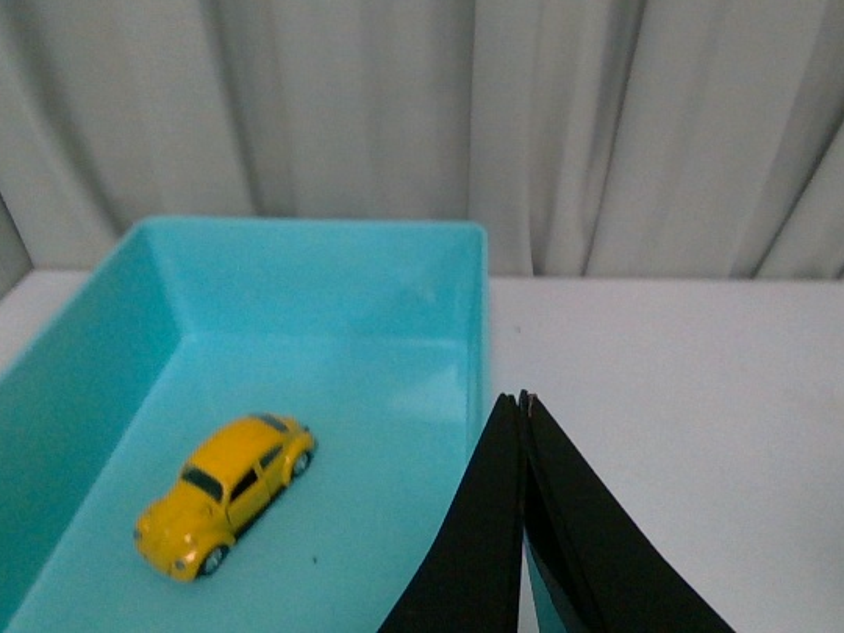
The yellow beetle toy lies at roughly twelve inches from the camera.
The width across the yellow beetle toy works out to two inches.
